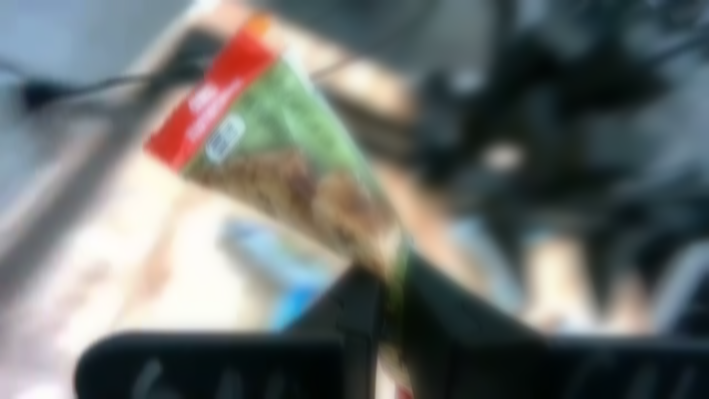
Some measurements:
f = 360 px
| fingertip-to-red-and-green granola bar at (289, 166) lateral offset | 2.7 cm to the left |
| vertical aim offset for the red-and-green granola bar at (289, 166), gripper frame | 3.3 cm up |
